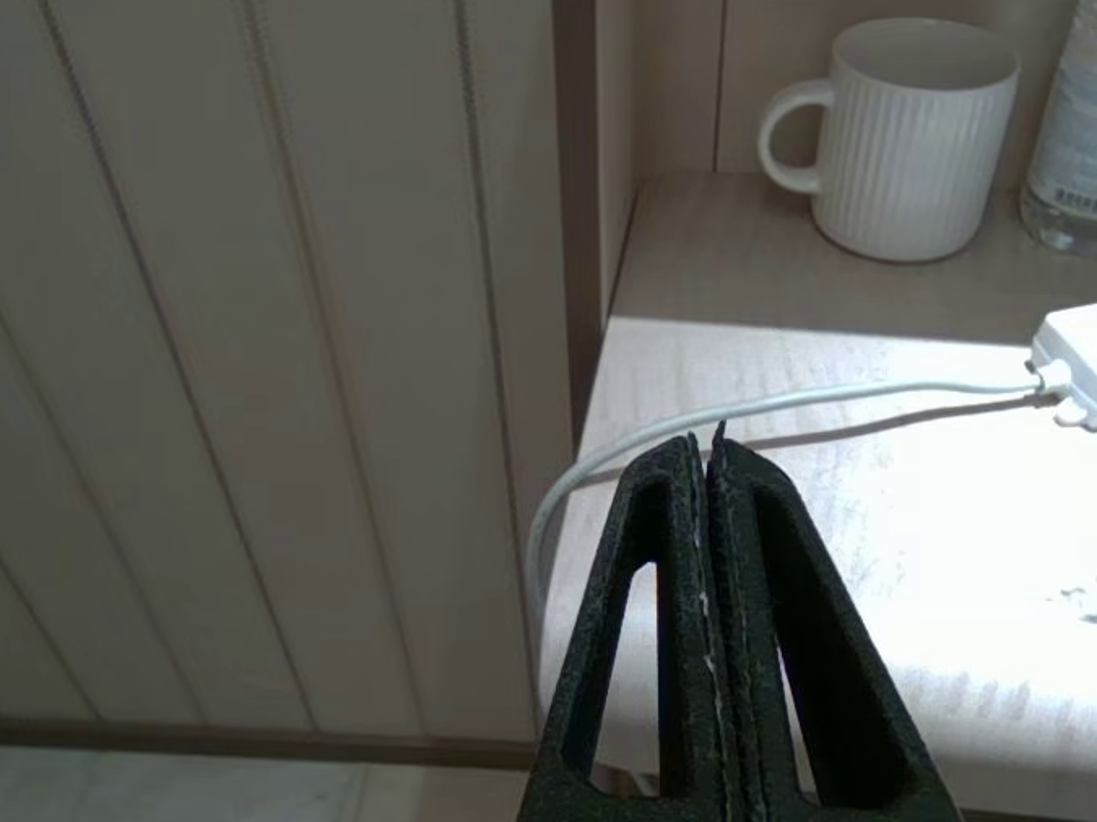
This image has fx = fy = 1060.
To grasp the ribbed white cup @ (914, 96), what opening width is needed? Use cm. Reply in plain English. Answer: The real-world width of the ribbed white cup @ (914, 96) is close to 10.8 cm.
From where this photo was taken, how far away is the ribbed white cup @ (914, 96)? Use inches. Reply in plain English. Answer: From the viewpoint of this photo, the ribbed white cup @ (914, 96) is 18.2 in away.
